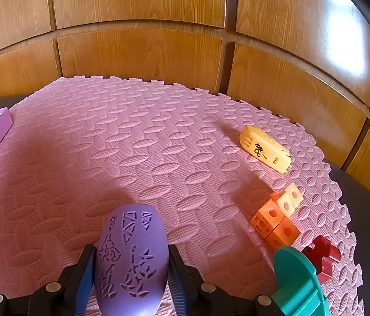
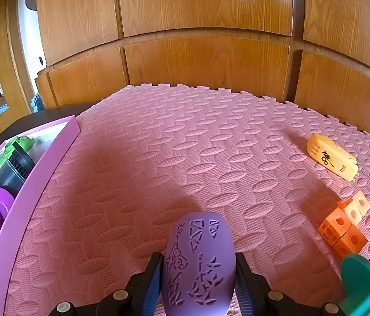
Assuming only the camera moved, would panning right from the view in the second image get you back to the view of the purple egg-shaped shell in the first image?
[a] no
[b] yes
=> b
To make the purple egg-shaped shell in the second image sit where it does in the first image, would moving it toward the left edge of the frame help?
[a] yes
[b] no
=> a
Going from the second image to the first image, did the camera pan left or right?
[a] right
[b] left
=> a
